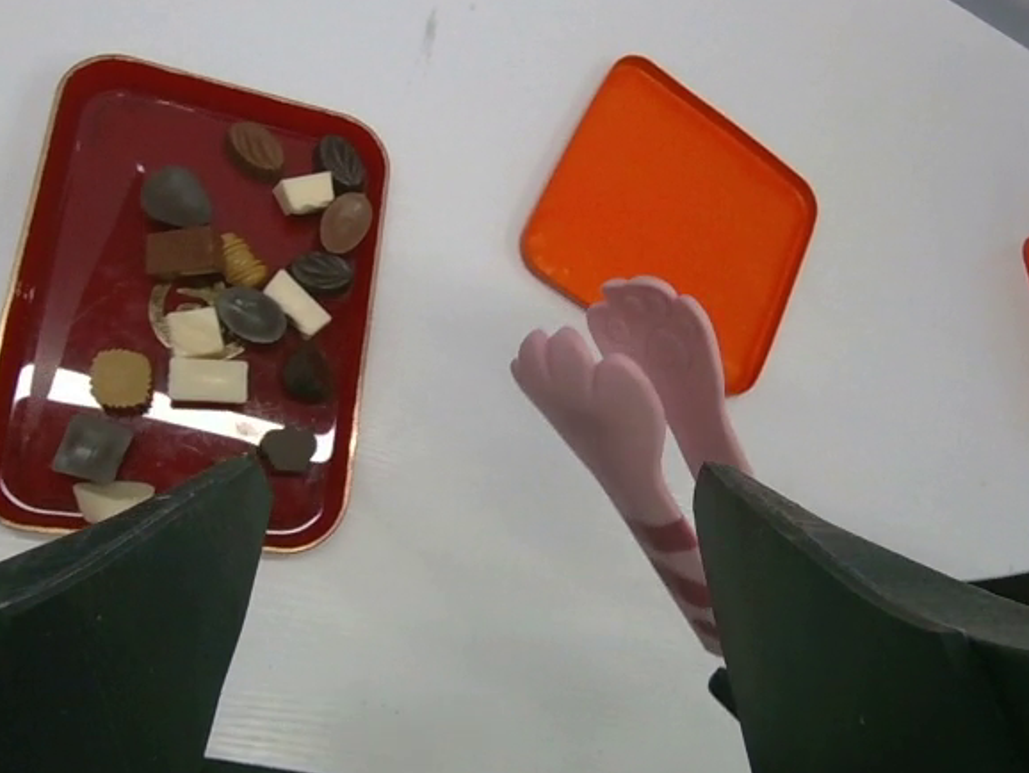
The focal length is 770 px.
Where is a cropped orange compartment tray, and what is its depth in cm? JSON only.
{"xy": [672, 202], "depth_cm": 52.3}
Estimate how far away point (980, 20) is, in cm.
69.3
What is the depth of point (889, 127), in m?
0.622
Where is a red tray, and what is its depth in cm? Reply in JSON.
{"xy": [143, 116], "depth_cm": 40.4}
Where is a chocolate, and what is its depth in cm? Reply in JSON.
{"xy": [173, 196], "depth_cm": 38.2}
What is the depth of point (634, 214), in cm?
51.0
